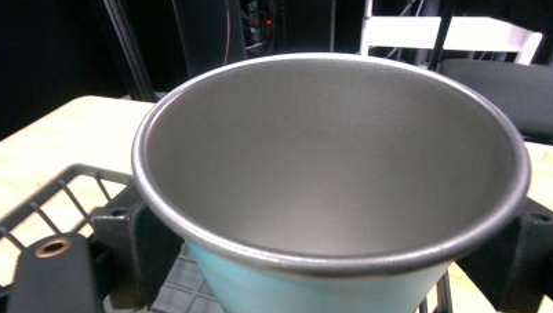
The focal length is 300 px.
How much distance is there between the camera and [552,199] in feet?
0.916

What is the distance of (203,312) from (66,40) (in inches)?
52.22

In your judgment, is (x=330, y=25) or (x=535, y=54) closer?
(x=535, y=54)

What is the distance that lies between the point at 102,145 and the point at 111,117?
7.6cm

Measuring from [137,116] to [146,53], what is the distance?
1.077m

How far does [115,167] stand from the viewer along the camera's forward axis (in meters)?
0.367

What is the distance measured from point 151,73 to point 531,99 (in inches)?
57.16

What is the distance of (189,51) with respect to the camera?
130.6 cm

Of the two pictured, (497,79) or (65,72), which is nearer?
(497,79)

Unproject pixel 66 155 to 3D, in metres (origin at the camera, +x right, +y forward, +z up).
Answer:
(-0.278, 0.396, 0.002)

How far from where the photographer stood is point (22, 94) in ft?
3.399

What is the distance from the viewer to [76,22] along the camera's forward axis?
1177mm

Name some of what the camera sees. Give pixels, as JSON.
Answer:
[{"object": "cup", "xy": [331, 152]}]

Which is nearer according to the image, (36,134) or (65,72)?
(36,134)

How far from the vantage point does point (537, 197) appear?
283 mm

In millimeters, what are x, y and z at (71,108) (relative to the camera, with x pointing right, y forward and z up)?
(-344, 502, 81)

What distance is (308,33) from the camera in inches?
72.11

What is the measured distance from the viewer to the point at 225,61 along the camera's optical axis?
1.399 meters
